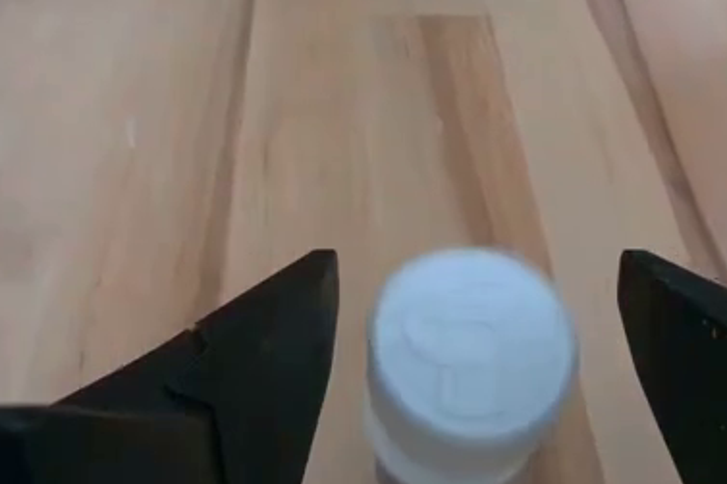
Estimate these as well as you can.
| in-plane offset from the tool axis to the white cap | left 4 mm and down 4 mm |
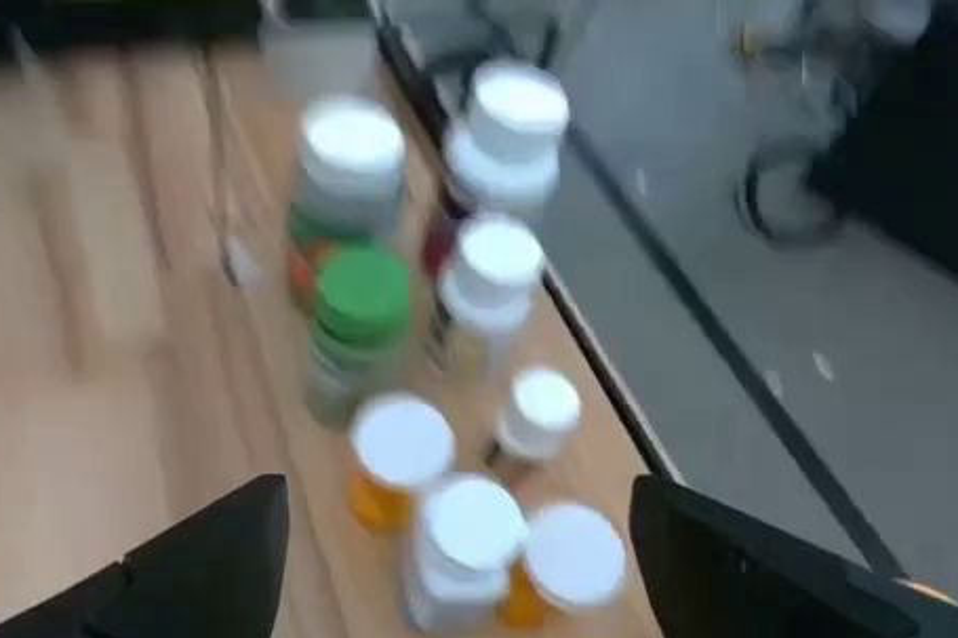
| in-plane offset from the tool axis to the white cap at (573, 546) | right 61 mm and down 112 mm |
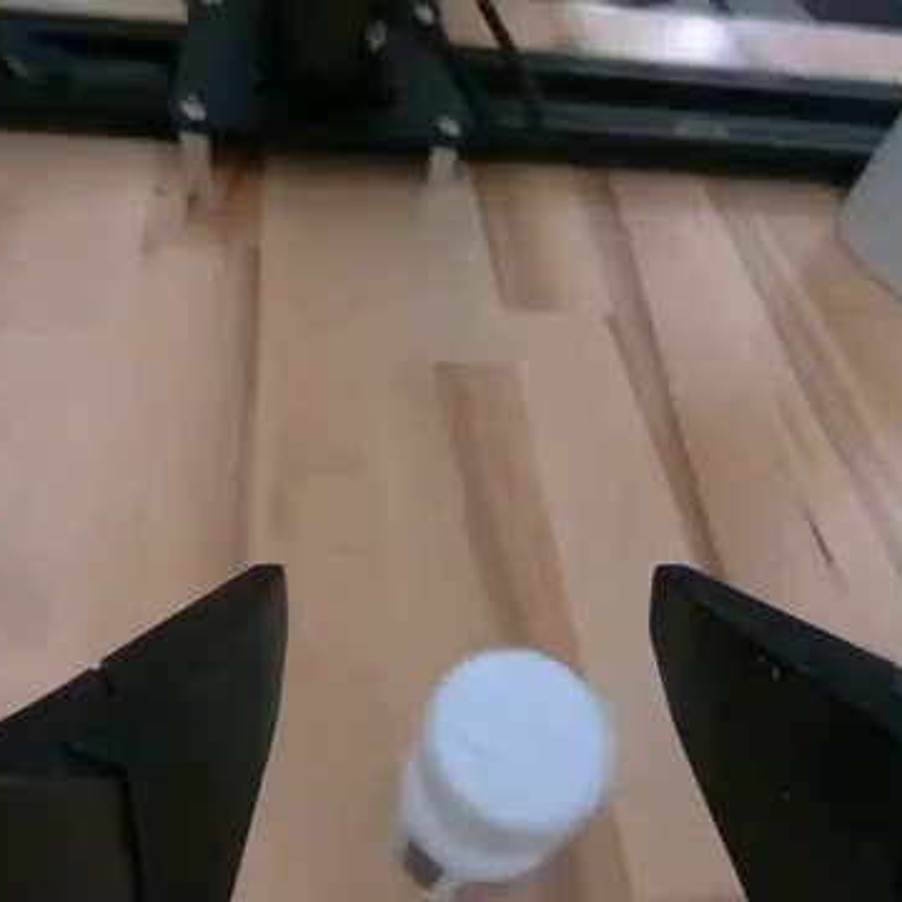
| in-plane offset from the tool axis to the smaller white bottle | right 8 mm and down 43 mm |
